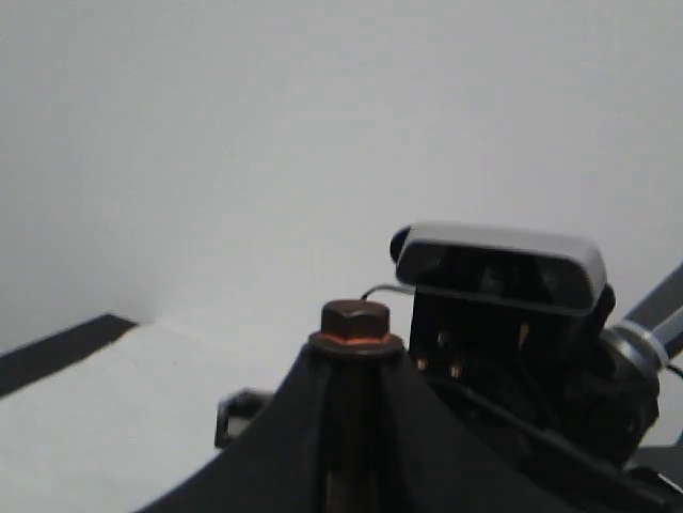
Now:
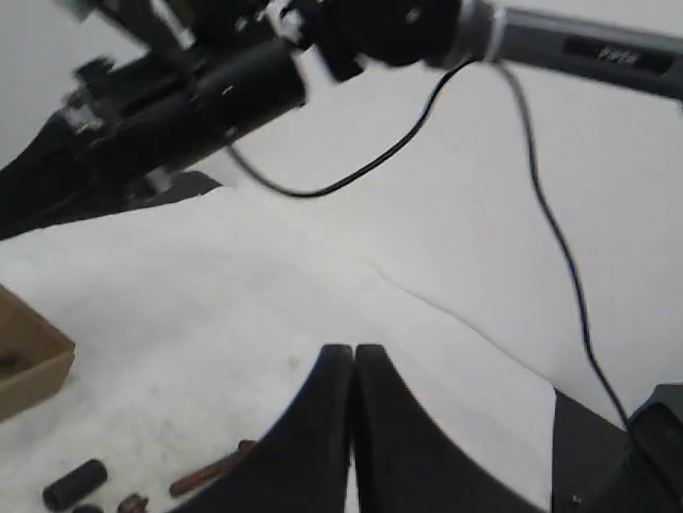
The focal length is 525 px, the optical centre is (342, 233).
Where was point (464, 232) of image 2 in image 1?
hidden
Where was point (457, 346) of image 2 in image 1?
hidden
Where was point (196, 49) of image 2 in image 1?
moved
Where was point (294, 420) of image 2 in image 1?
on the gripper
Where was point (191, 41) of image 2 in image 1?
moved
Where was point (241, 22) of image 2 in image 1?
moved
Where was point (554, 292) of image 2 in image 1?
hidden
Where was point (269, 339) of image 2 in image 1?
out of view
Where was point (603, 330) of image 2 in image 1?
hidden
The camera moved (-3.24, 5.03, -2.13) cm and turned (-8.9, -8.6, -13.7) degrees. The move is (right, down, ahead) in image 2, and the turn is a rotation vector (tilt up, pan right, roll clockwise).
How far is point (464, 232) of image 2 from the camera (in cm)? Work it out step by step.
Match in image 1: hidden, so can't triangulate
Estimated depth ≈ 73.5 cm
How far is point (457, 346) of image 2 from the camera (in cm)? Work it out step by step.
Match in image 1: hidden, so can't triangulate
Estimated depth ≈ 68.1 cm
